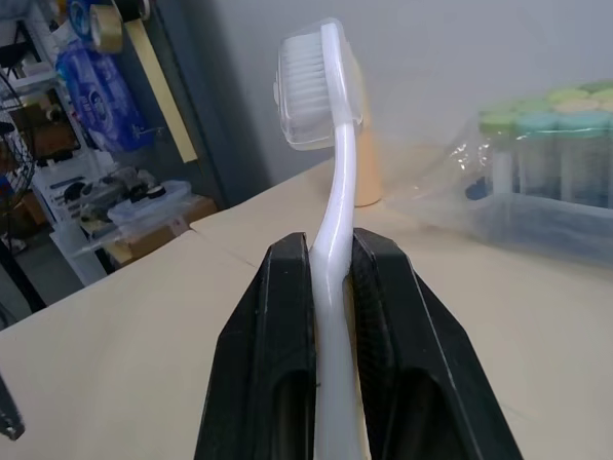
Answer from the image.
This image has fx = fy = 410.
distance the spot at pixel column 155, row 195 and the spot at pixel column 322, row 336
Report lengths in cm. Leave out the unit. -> 113.8
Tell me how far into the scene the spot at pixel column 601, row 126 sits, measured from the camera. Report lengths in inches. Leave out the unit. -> 12.4
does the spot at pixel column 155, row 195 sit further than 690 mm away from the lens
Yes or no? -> yes
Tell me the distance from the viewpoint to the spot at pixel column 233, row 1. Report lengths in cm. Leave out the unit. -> 89.1
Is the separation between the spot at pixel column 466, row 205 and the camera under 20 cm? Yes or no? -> no
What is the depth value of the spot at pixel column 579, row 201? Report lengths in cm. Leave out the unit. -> 34.8
